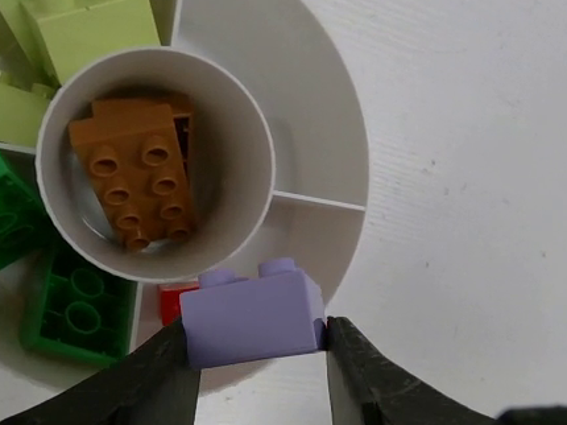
Relative to my fingers, the orange-brown brick at pixel (127, 149) is on my left.
The red lego is located 3.7 inches from the end effector's fingertips.
The remaining forward travel before the fingers are even with the orange-brown brick at pixel (127, 149) is 1.9 inches.
The Euclidean distance from the gripper fingertips to the purple brick at pixel (239, 321) is 0.9 inches.
